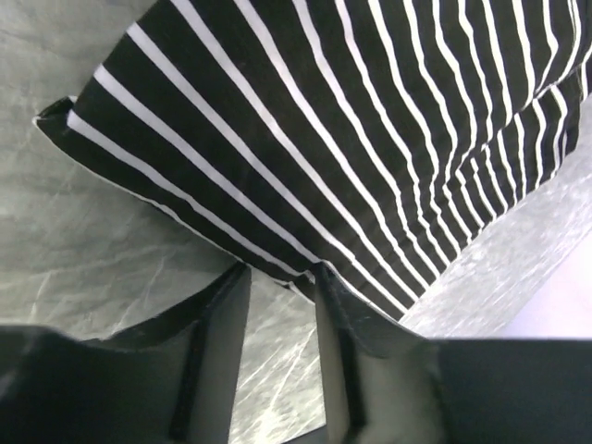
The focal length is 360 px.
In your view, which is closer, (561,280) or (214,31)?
(214,31)

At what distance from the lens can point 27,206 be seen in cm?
9.2

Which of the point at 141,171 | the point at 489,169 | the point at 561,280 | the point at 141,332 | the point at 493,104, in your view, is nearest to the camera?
the point at 141,332

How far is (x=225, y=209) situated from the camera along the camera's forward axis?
116 mm

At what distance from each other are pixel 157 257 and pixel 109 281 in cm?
1.7

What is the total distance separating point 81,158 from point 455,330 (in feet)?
1.400

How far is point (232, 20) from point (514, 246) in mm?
362

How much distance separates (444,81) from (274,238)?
0.285ft

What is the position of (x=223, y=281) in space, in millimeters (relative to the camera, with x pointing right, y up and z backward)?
(-23, -18, -114)

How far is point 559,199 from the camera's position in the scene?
0.347 metres

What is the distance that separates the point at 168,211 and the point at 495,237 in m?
0.287

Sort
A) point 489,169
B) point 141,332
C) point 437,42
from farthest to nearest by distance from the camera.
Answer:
point 489,169
point 437,42
point 141,332

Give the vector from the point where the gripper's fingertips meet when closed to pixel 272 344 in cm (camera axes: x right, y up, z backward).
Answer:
(-0.7, -5.0, -5.3)

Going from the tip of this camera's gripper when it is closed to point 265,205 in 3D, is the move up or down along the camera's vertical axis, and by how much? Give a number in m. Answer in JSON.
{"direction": "up", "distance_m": 0.024}

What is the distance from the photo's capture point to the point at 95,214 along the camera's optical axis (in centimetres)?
10.3

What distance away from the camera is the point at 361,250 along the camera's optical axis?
165 mm

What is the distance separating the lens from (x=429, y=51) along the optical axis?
4.87 inches

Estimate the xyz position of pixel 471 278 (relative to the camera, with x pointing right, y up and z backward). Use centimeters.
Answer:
(16.5, -5.1, -33.6)

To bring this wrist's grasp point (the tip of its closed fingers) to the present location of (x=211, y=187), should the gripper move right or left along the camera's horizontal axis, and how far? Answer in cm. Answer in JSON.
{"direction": "left", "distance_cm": 1.9}

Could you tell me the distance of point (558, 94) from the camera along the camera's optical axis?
0.579 feet

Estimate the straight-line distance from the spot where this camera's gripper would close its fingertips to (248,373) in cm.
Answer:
9.0

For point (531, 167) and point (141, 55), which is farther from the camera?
point (531, 167)

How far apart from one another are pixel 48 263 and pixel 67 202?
0.069ft

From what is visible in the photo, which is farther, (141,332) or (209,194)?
(209,194)

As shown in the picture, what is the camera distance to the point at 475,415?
0.029 m

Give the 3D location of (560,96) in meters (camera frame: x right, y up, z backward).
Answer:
(0.132, 0.064, -0.178)

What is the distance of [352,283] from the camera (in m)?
0.174
